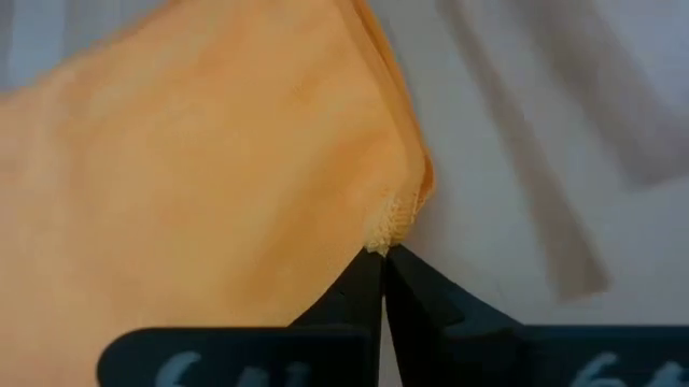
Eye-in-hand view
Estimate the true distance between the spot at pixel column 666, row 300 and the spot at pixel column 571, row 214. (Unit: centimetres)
3 cm
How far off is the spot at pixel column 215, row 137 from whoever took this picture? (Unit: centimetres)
16 cm
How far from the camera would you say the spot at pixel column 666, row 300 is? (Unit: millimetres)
101 mm
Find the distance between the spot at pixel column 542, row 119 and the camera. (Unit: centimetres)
13 cm
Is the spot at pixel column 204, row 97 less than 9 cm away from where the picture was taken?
Nope
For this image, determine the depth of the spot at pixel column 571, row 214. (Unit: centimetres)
11 cm
